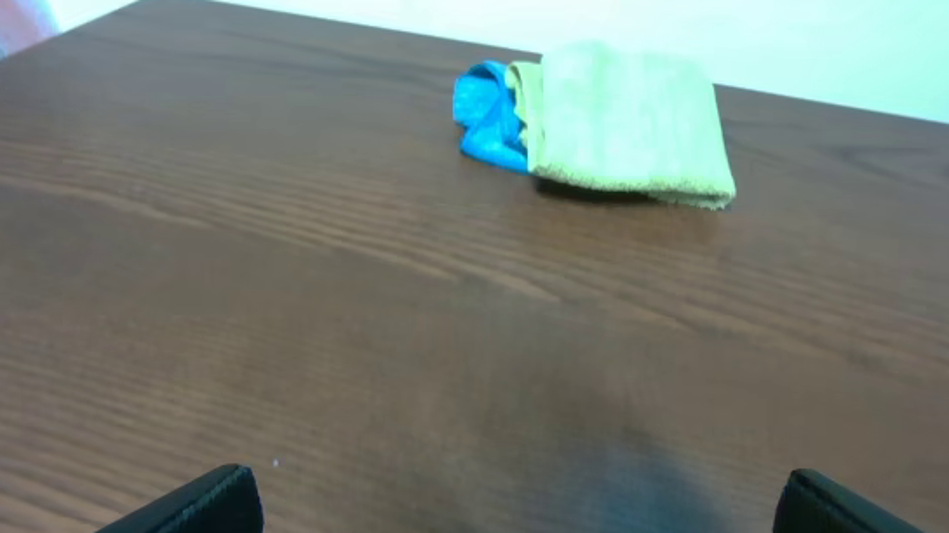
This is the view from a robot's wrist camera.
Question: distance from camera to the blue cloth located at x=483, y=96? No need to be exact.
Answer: 426 mm

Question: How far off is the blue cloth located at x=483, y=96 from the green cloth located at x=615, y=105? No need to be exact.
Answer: 103 mm

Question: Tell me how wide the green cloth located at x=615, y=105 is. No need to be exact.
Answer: 143 mm

